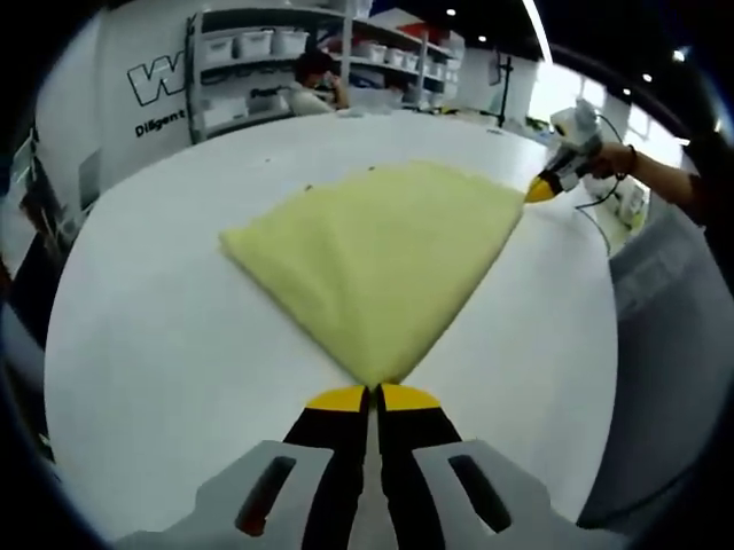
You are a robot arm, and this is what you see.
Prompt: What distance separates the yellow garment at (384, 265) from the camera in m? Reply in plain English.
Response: It's about 0.187 metres away.

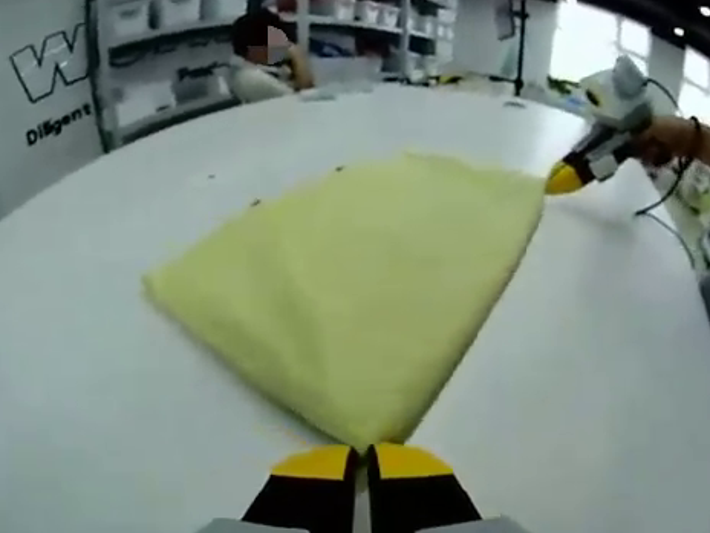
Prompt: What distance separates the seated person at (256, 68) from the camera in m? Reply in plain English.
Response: It's about 1.221 metres away.

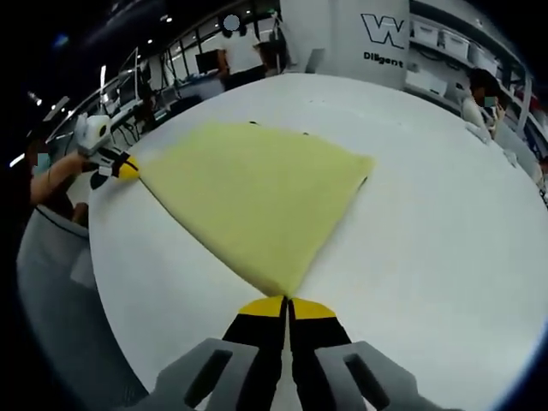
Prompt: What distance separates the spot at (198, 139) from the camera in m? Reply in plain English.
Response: It's about 0.312 metres away.

